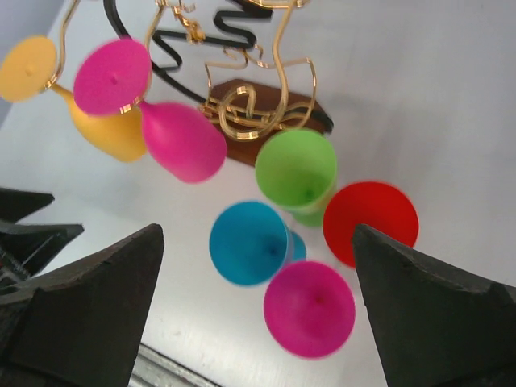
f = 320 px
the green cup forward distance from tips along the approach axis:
6.7 inches
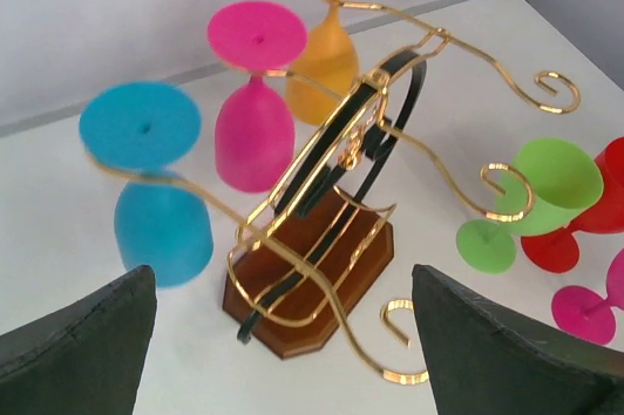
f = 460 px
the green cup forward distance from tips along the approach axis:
9.8 inches
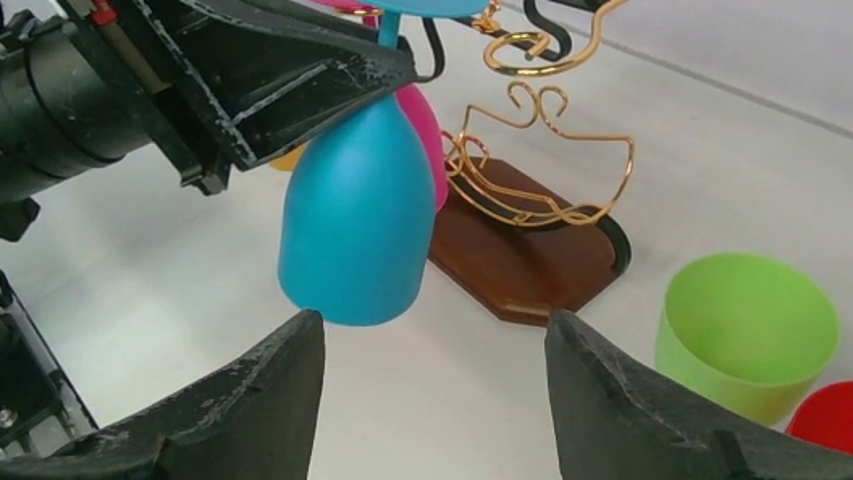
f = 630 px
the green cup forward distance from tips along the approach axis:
4.1 inches
